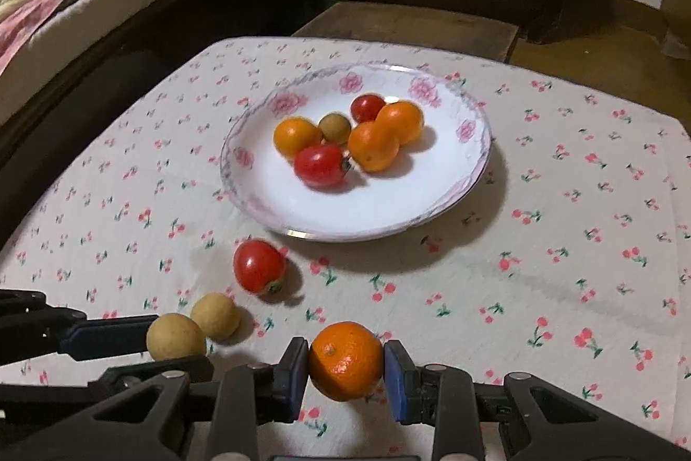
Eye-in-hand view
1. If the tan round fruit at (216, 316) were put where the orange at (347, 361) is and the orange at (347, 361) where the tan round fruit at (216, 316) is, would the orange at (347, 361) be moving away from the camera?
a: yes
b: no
a
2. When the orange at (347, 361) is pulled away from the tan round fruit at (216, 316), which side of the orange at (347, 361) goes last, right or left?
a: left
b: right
a
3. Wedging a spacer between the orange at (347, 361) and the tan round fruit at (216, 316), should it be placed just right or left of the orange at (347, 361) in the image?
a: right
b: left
b
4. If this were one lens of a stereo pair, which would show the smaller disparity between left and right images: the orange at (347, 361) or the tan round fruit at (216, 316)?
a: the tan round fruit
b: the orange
a
